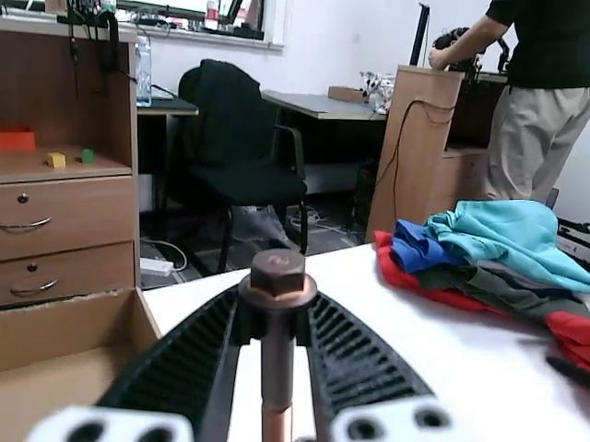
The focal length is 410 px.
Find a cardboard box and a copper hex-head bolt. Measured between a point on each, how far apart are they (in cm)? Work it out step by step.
Cardboard box: at (64, 349), depth ≈ 33.6 cm
Copper hex-head bolt: at (267, 276), depth ≈ 11.8 cm
Gap in the image plane ≈ 19.8 cm
Depth gap = 33.6 - 11.8 = 21.8 cm
Distance = √(gap in the image plane² + depth gap²) = √(19.8² + 21.8²) = 29.4 cm
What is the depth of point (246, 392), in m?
0.33
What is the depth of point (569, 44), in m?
1.28
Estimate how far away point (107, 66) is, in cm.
100.3
